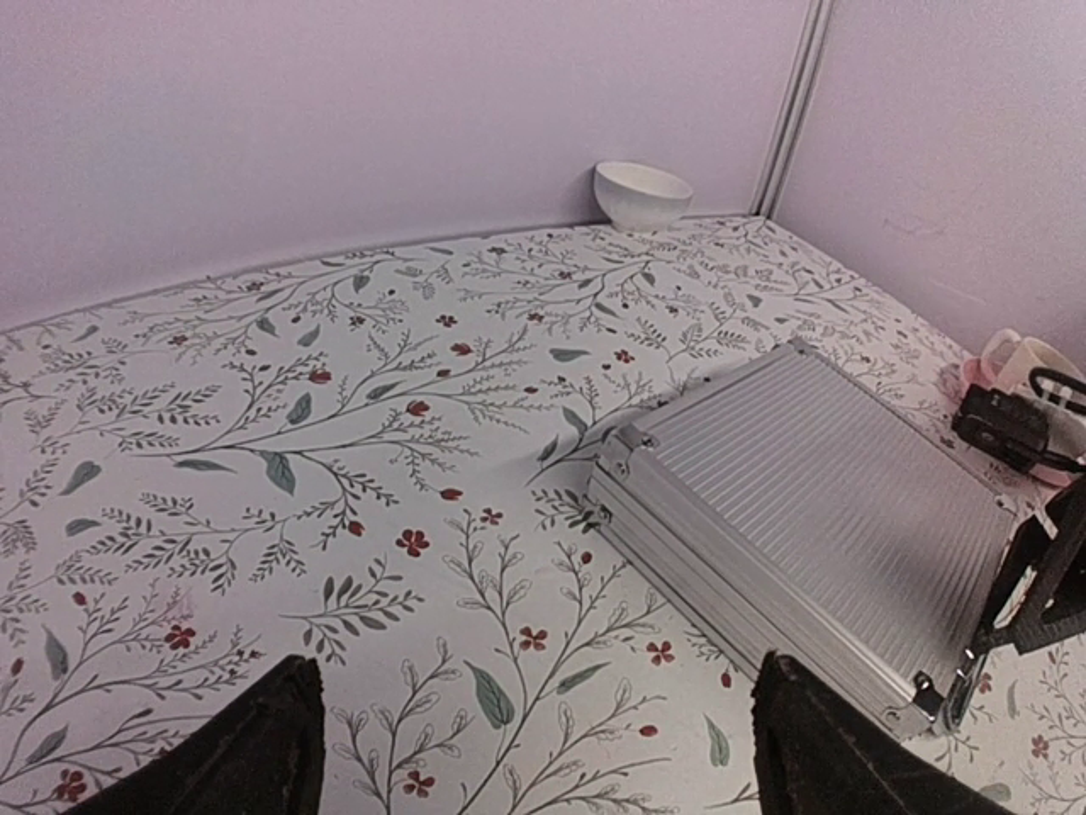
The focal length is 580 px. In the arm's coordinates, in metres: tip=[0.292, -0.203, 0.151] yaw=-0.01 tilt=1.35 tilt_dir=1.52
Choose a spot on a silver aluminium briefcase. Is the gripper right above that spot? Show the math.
Silver aluminium briefcase: at (798, 518)
Going straight down, the gripper lands: below the picture
Gap right in the picture ≈ 0.138 m
Gap up in the picture ≈ 0.122 m
Picture right, in the arm's axes = (cos(yaw), sin(yaw)) = (cos(-0.01), sin(-0.01)) = (1.000, -0.010)
Picture up, in the arm's axes = (-sin(yaw), cos(yaw)) = (0.010, 1.000)
Move = gap right · picture right + gap up · picture up = 0.138 · (1.000, -0.010) + 0.122 · (0.010, 1.000) = (0.139, 0.121) m
New position = tip + move = (0.292, -0.203) + (0.139, 0.121) = (0.431, -0.082) m
Length of the move = √(0.139² + 0.121²) = 0.184 m
Lined up (within 0.02 m)? 0.184 ≥ 0.02, so no
